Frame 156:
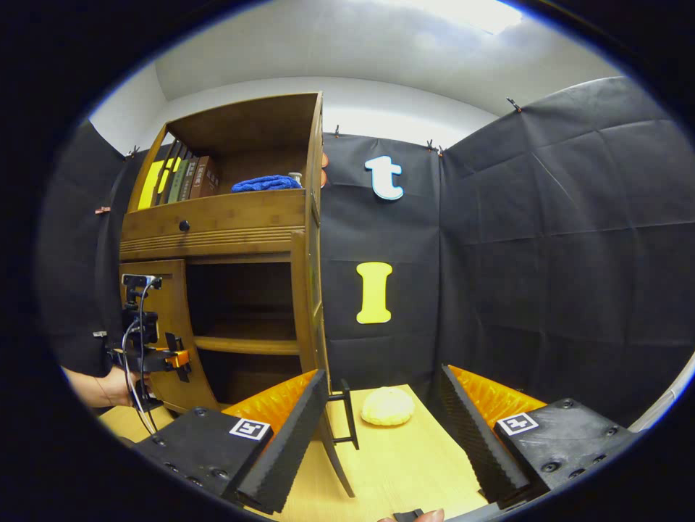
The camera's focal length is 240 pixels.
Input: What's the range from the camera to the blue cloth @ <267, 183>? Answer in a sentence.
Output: I'd say 53.9 centimeters.
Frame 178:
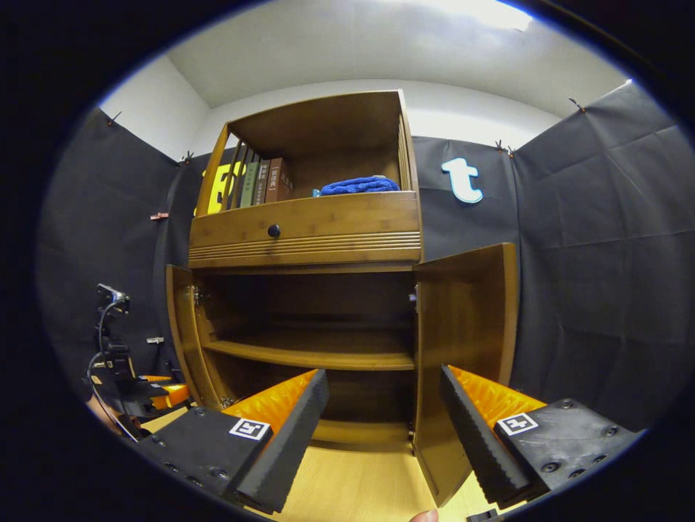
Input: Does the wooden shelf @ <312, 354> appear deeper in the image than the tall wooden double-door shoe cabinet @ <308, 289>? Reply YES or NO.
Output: NO
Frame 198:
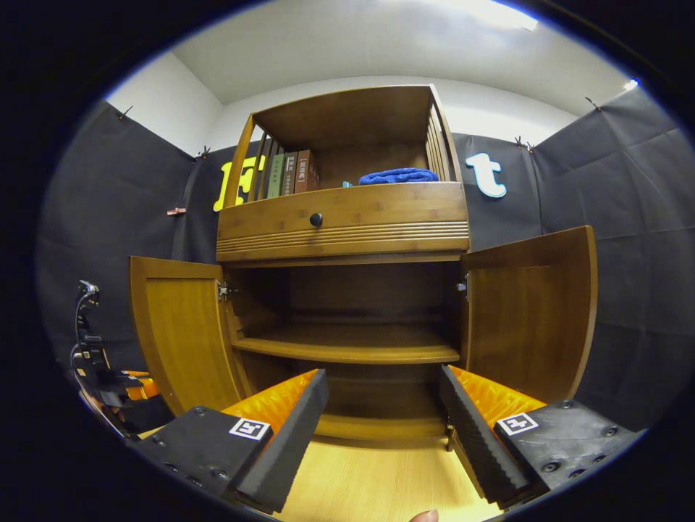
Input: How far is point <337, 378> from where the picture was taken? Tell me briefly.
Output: Around 75.4 centimeters.
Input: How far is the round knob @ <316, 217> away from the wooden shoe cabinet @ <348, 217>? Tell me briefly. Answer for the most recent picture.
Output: About 6.0 centimeters apart.
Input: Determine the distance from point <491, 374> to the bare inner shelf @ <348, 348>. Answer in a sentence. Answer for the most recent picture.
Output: They're about 31.9 centimeters apart.
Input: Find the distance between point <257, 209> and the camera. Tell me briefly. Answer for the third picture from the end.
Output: Depth: 45.6 centimeters.
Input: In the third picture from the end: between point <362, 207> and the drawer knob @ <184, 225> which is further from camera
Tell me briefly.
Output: Probably point <362, 207>.
